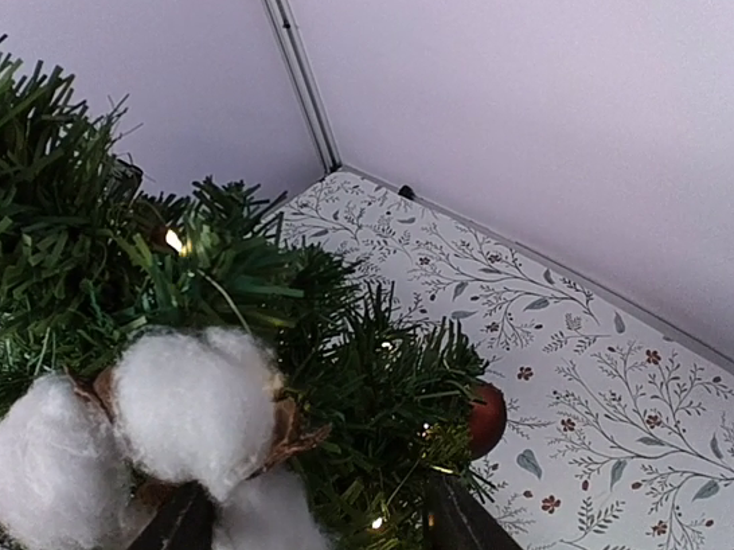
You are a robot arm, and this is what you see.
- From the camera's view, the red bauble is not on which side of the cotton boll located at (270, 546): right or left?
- left
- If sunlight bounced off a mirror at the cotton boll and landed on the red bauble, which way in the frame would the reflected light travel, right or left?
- right
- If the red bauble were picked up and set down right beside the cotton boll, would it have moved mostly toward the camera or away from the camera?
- toward the camera
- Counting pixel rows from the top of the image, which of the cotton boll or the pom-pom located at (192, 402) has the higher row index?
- the cotton boll
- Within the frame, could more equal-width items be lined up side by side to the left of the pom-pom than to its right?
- no
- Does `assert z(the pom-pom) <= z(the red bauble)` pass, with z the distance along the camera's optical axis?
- yes
